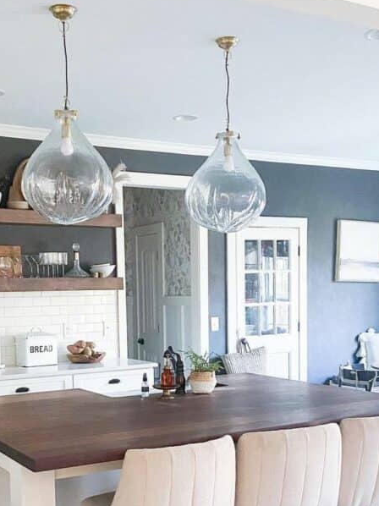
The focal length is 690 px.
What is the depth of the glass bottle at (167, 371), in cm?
352.9
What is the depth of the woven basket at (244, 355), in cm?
562.1
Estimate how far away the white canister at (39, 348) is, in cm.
512.9
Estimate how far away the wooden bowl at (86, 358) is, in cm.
533.6
